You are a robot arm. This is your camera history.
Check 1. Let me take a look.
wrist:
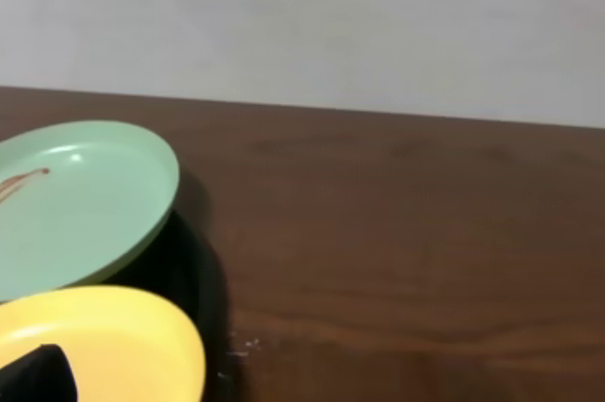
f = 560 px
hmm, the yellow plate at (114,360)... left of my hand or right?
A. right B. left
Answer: B
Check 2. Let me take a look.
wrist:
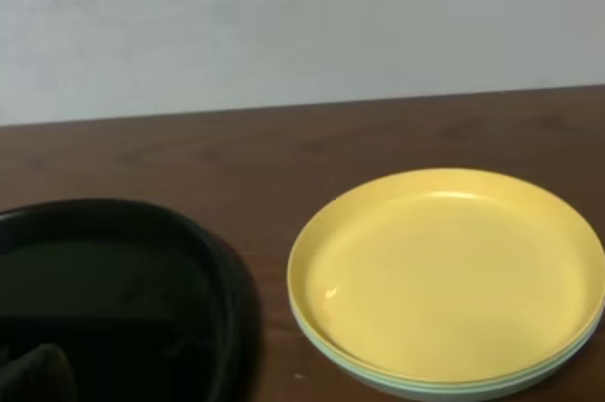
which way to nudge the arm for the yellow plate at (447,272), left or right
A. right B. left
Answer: A
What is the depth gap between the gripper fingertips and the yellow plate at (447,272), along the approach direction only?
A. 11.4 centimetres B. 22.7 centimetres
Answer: B
